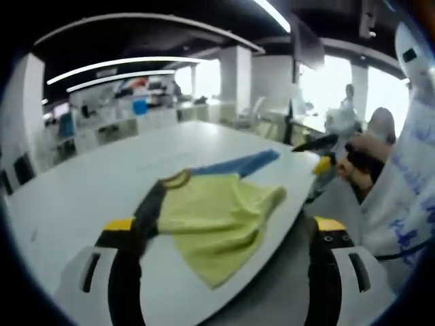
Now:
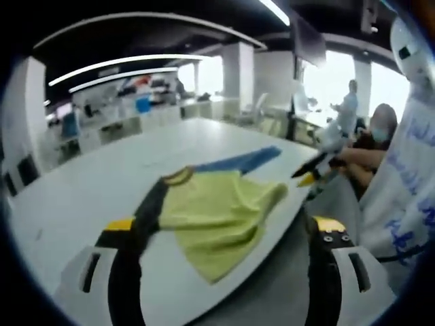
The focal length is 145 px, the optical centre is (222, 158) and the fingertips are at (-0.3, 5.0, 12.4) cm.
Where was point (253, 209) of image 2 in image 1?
[253, 212]
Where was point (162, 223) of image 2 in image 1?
[161, 227]
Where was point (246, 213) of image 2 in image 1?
[246, 217]
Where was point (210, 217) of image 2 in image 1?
[209, 221]
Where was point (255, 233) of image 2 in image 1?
[256, 237]
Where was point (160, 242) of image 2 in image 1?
[159, 246]
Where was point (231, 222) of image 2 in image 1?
[230, 226]
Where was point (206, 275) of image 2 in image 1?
[207, 280]
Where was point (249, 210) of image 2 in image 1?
[250, 213]
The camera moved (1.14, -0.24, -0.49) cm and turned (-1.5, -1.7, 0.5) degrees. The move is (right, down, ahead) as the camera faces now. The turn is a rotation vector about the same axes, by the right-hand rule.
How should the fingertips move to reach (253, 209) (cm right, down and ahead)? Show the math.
Match in image 1: (253, 212)
Lens distortion: small
Corrected for the turn = (253, 212) rotated by (1.5, 1.7, -0.5) degrees = (258, 208)
Shift in x = 258 - 253 = 5 px, too small to triangulate
Depth by eye: about 33.3 cm
Right of the camera: about 7.4 cm
Down from the camera: about 12.3 cm
From the fingertips = (right, down, depth) - fingertips = (7.4, 12.3, 33.3) - (-0.3, 5.0, 12.4) = (7.7, 7.3, 20.9) cm
Would the fingertips close on that exact spot? no
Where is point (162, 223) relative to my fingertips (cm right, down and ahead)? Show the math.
Match in image 1: (161, 227)
Lens distortion: too large to triangulate
Depth by eye: about 30.9 cm
Right of the camera: about -14.8 cm
Down from the camera: about 16.0 cm
From the fingertips = (right, down, depth) - fingertips = (-14.8, 16.0, 30.9) - (-0.3, 5.0, 12.4) = (-14.5, 11.0, 18.5) cm
Would the fingertips close on that exact spot? no
